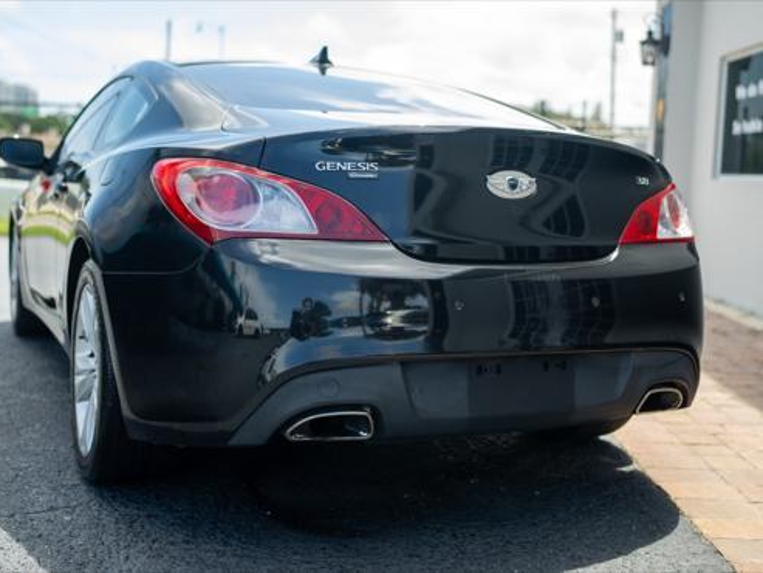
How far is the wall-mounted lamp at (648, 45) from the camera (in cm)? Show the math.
Edges: (652, 29), (643, 65)
Physical span ≈ 39.4 cm
Span in the image = √((652 − 643)² + (65 − 29)²) = 37 px
Focal length ≈ 1020 px
Depth = focal length × physical span / span in the image = 1020 × 39.4 / 37 = 1086.2 cm
